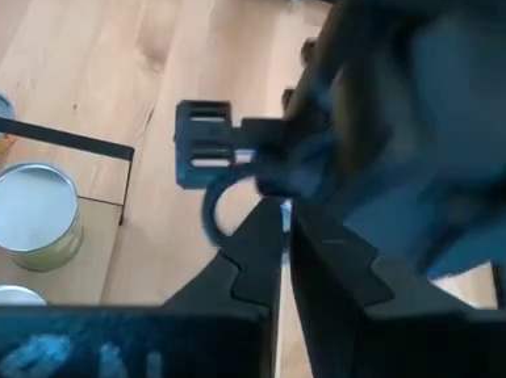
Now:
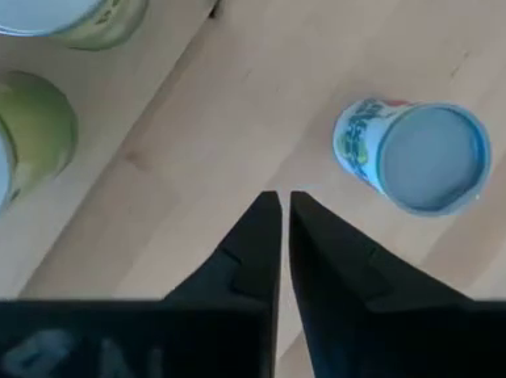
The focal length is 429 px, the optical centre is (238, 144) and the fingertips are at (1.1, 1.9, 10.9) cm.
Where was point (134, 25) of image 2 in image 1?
[81, 239]
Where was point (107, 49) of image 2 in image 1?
[67, 262]
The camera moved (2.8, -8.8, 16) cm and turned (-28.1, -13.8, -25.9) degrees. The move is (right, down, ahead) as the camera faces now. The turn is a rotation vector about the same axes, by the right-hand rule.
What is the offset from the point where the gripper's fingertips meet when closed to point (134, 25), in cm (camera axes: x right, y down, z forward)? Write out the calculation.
Same point in image 1: (81, 239)
Lens distortion: small
Without the rotation = (81, 239) rotated by (28.1, 13.8, 25.9) degrees = (207, -24)
Shift in x = 207 − 134 = 73 px
Pixels from centre = 207 − 238 = -31 px
Depth = (focal length × move right − pixels from centre × move ahead) ÷ shift = (429 × 2.8 − (-31) × 16) ÷ 73 = (1201.2 − (-496)) ÷ 73 = 1697.2 ÷ 73 = 23.2 cm
Right of the camera = (x − centre x) × depth ÷ focal length = (134 − 238) × 23.2 ÷ 429 = -5.6 cm
Down from the camera = (y − centre y) × depth ÷ focal length = (25 − 144) × 23.2 ÷ 429 = -6.4 cm
Offset = (right, down, depth) − fingertips = (-5.6, -6.4, 23.2) − (1.1, 1.9, 10.9) = (-6.7, -8.3, 12.3) cm
Between the fingers? no
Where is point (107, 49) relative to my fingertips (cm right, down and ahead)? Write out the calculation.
Same point in image 1: (67, 262)
Lens distortion: small
Without the rotation = (67, 262) rotated by (28.1, 13.8, 25.9) degrees = (189, -8)
Shift in x = 189 − 107 = 82 px
Pixels from centre = 189 − 238 = -49 px
Depth = (focal length × move right − pixels from centre × move ahead) ÷ shift = (429 × 2.8 − (-49) × 16) ÷ 82 = (1201.2 − (-784)) ÷ 82 = 1985.2 ÷ 82 = 24.2 cm
Right of the camera = (x − centre x) × depth ÷ focal length = (107 − 238) × 24.2 ÷ 429 = -7.4 cm
Down from the camera = (y − centre y) × depth ÷ focal length = (49 − 144) × 24.2 ÷ 429 = -5.4 cm
Offset = (right, down, depth) − fingertips = (-7.4, -5.4, 24.2) − (1.1, 1.9, 10.9) = (-8.5, -7.3, 13.3) cm
Between the fingers? no
